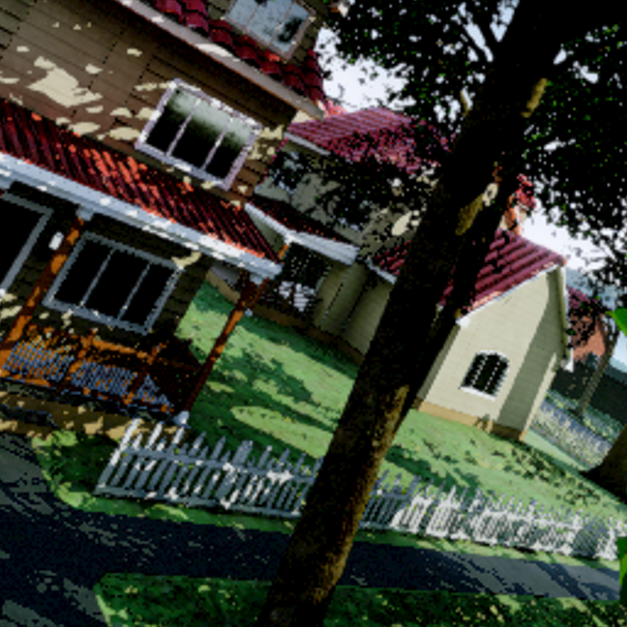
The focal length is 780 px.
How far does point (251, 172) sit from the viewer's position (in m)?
15.3

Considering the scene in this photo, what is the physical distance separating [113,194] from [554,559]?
13.2 meters

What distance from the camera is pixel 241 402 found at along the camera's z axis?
18677 mm

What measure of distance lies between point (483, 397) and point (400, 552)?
1343 centimetres

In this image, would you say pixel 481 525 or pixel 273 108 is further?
pixel 481 525

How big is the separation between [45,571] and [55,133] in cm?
628

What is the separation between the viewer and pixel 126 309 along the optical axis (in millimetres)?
15353

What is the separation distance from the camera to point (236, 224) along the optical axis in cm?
1449

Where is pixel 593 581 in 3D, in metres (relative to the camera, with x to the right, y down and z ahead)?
(6.50, 5.96, 18.85)

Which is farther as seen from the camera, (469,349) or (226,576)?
(469,349)

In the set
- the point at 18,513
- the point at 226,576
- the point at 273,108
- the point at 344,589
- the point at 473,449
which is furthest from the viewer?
the point at 473,449

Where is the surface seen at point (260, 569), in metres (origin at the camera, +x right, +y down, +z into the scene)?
(-0.59, 3.40, 12.36)

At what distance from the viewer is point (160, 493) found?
12.7 metres

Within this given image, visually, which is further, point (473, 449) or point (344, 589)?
point (473, 449)

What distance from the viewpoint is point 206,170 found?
14.9 metres

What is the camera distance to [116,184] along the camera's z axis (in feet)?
40.9

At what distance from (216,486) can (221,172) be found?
5.41 m

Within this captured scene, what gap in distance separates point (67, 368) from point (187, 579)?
12.5ft

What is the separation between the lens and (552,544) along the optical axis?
19.3 meters

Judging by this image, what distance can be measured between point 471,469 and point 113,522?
13.0m

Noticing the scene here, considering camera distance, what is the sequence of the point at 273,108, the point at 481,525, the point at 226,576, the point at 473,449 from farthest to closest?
the point at 473,449 → the point at 481,525 → the point at 273,108 → the point at 226,576

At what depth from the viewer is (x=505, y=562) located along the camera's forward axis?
56.9 ft

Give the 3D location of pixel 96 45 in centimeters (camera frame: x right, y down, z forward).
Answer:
(-350, -441, 1297)
